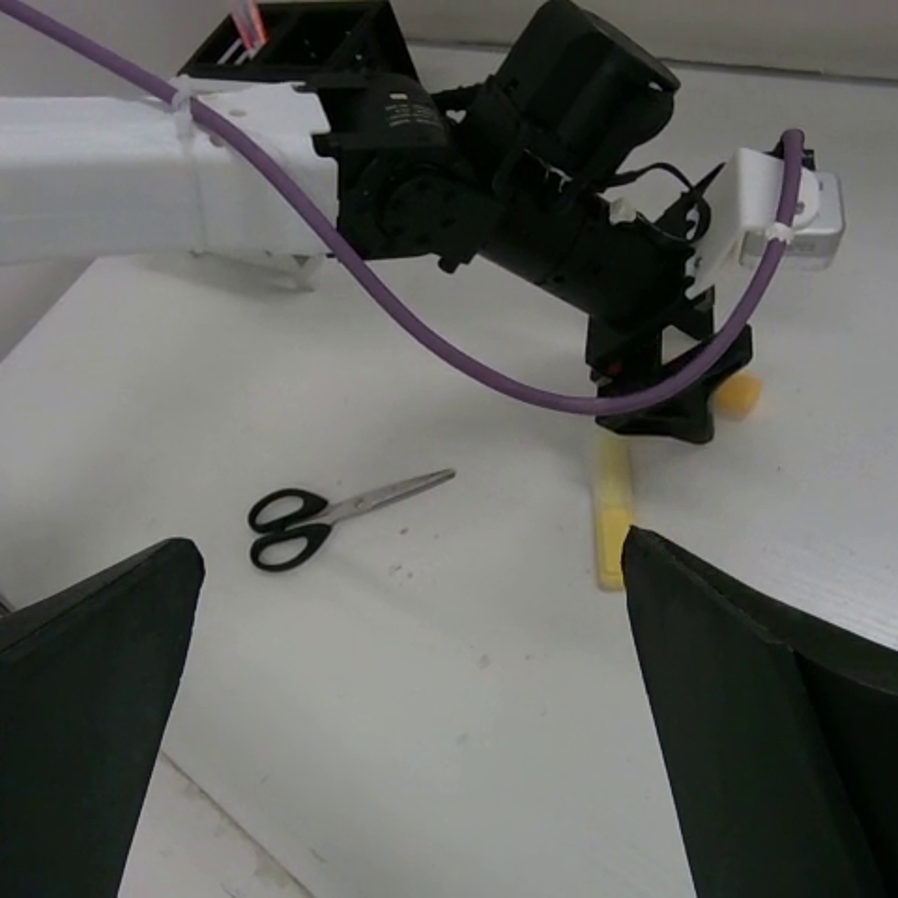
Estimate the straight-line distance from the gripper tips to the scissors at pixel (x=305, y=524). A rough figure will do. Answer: ~0.39 m
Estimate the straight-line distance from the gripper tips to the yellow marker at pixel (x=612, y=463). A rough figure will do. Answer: ~0.34 m
